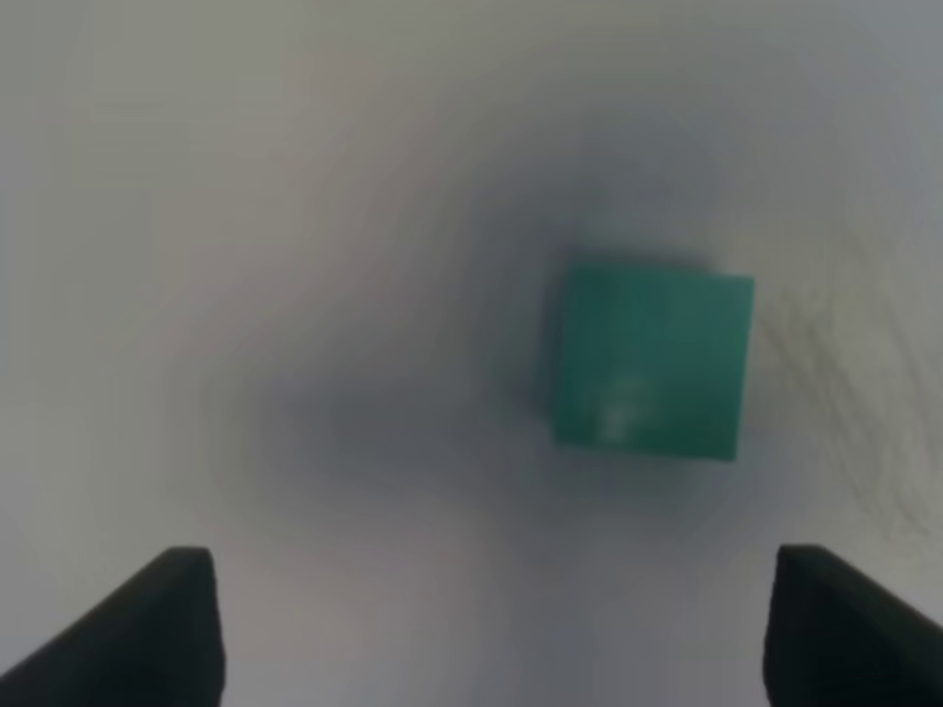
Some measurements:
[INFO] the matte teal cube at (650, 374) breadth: 4.0 cm.
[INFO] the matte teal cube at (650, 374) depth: 19.6 cm.
